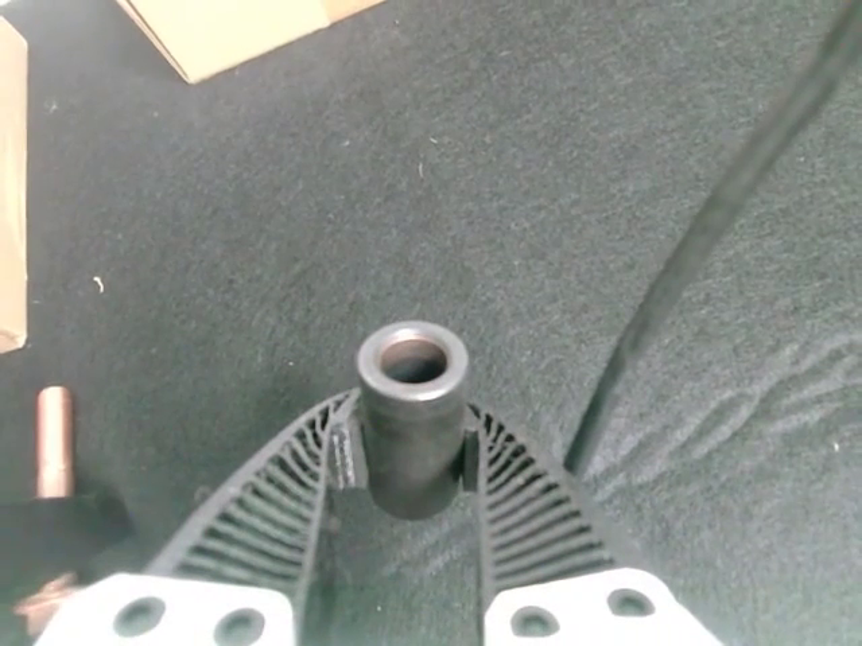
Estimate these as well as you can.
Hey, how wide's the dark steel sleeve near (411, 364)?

0.7 inches

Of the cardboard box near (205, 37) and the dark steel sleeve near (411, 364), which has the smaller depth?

The dark steel sleeve

